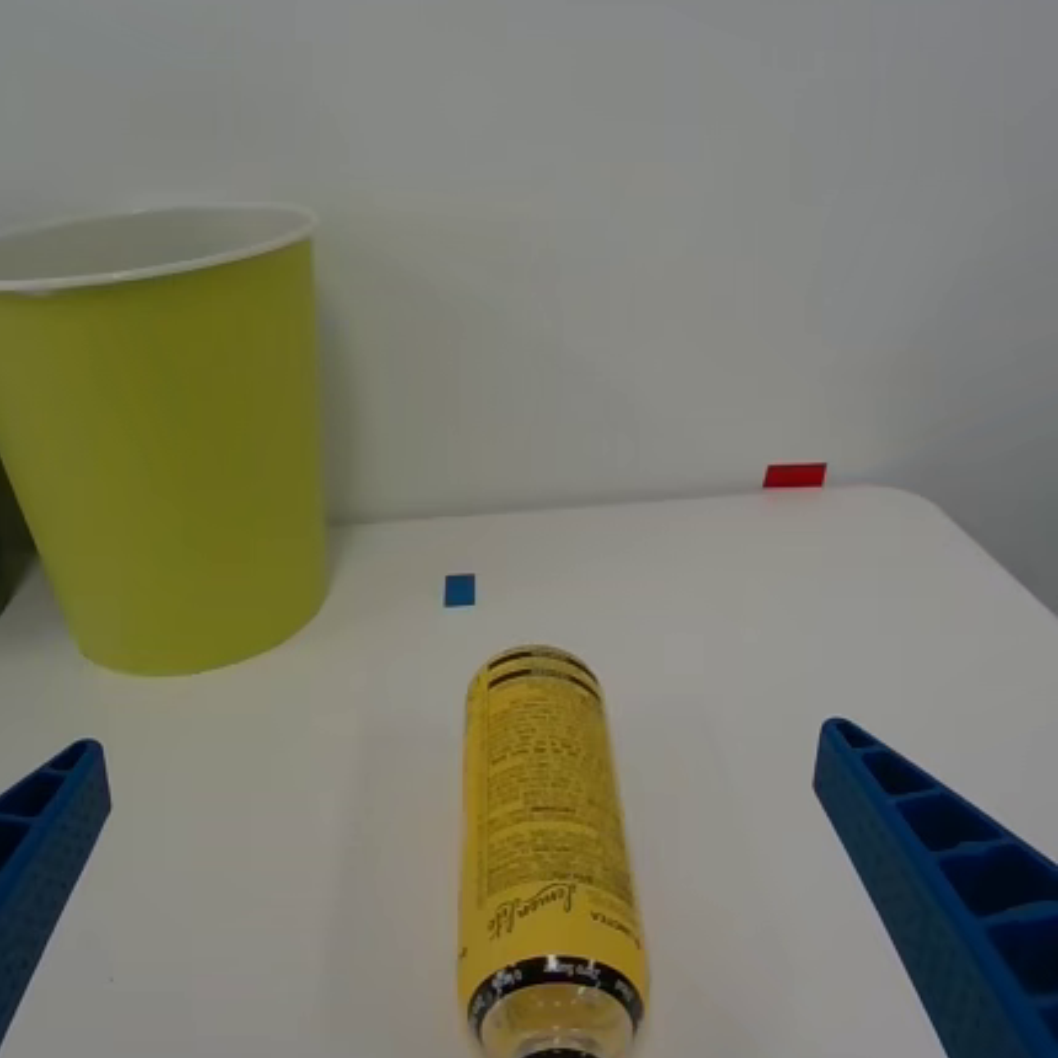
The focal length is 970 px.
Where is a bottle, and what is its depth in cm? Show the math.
Location: (552, 950)
Edge pixels: (461, 917), (638, 917)
Apparent span = 638 - 461 = 177 px
True span ≈ 5.8 cm
Distance from the camera = focal length * true span / apparent span = 970 * 5.8 / 177 = 31.8 cm
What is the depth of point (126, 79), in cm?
56.7
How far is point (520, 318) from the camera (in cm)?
63.7
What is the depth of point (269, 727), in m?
0.492
